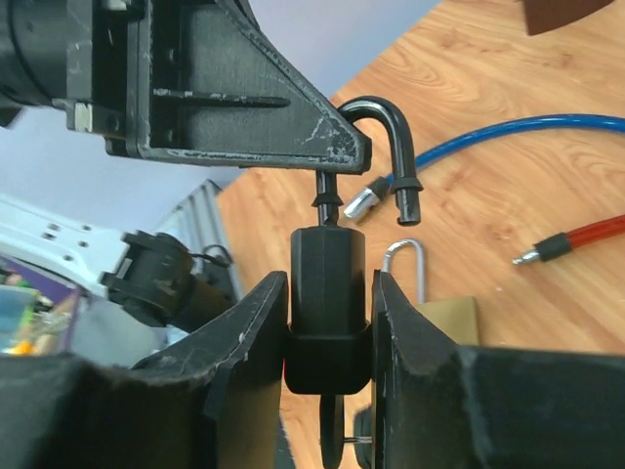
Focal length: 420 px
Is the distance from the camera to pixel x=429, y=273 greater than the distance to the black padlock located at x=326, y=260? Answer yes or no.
Yes
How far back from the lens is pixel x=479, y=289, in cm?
It's about 35.8 centimeters away.
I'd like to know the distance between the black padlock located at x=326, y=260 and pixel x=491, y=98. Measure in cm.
Somewhere around 43.4 centimeters.
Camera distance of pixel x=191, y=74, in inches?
Depth: 6.4 inches.
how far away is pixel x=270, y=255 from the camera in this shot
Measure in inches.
It's about 21.9 inches away.
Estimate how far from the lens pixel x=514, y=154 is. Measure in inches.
Somewhere near 16.2 inches.
